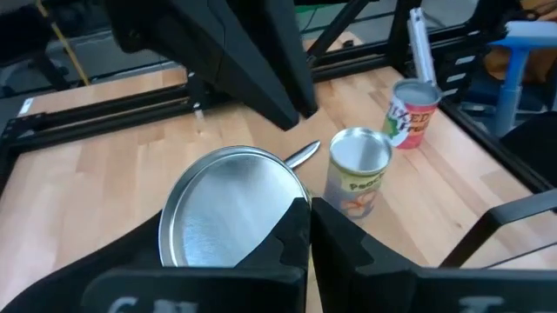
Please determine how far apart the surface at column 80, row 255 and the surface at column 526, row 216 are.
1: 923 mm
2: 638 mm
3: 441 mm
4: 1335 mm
3

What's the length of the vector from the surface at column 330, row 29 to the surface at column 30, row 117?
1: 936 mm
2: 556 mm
2

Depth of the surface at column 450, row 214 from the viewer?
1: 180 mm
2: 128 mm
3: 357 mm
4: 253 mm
3

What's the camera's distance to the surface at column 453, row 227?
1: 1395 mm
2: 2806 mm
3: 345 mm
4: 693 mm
3

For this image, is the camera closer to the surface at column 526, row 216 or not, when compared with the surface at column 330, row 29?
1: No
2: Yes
2

